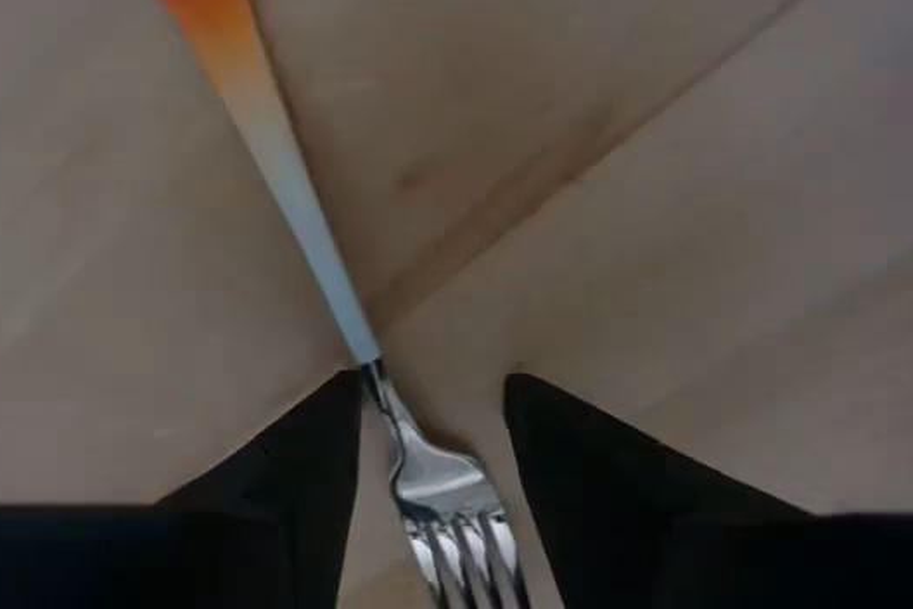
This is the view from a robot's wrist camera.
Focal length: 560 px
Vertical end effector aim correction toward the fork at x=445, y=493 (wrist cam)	down
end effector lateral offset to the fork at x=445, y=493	right: 0.1 cm
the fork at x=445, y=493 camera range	11.6 cm
